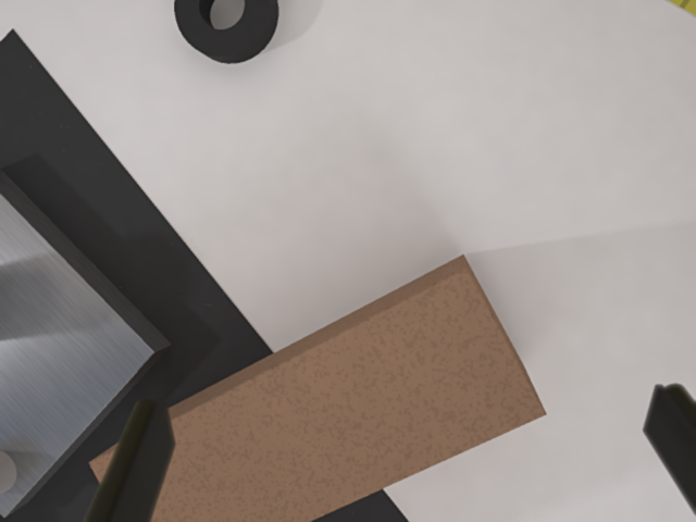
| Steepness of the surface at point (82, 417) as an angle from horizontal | 0° |
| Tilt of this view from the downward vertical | 11° |
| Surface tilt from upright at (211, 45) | 90° |
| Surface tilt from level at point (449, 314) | 0° |
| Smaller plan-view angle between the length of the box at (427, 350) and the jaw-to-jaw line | 27° |
